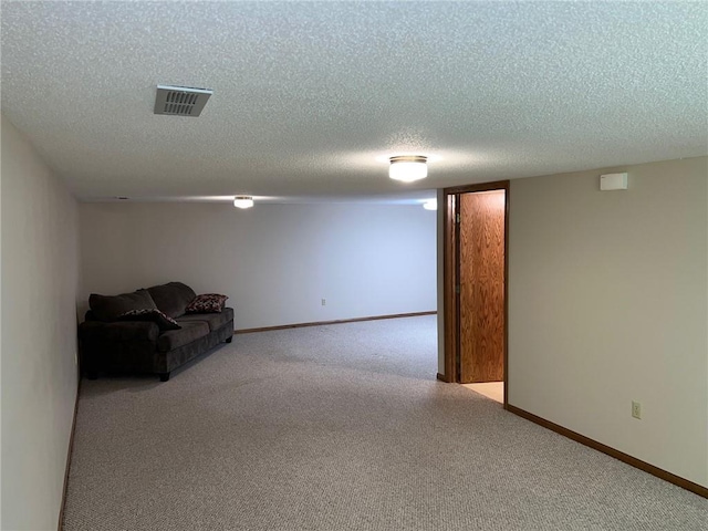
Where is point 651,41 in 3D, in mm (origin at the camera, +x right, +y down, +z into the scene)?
(658, -496, 1150)

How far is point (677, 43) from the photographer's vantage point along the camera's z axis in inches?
45.8

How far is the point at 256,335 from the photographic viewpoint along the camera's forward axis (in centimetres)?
758

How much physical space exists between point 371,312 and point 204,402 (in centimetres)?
442

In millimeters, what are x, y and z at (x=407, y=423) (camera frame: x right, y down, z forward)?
(430, 1264, 4164)

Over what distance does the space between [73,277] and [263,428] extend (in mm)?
2599

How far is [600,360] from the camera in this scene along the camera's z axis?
3.63 metres

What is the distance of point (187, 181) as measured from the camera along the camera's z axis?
161 inches

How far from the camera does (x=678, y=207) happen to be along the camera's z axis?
3090 mm

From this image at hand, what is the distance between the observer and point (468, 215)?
5.14 metres

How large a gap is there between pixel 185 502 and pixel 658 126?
3.06 metres

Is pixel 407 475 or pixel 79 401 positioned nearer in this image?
pixel 407 475

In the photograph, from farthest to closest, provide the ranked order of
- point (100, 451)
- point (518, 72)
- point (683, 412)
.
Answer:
1. point (100, 451)
2. point (683, 412)
3. point (518, 72)

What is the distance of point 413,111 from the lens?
1.78 m

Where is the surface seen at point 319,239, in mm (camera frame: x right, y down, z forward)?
(-554, -414, 8266)

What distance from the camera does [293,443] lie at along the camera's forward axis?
3801mm

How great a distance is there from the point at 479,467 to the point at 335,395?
5.87 feet

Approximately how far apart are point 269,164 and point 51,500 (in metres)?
2.06

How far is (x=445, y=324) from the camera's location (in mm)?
5238

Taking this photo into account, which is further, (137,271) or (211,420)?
(137,271)

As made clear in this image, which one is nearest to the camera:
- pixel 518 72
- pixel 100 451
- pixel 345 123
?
pixel 518 72

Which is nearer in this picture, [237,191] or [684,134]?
[684,134]

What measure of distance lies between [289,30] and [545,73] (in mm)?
717
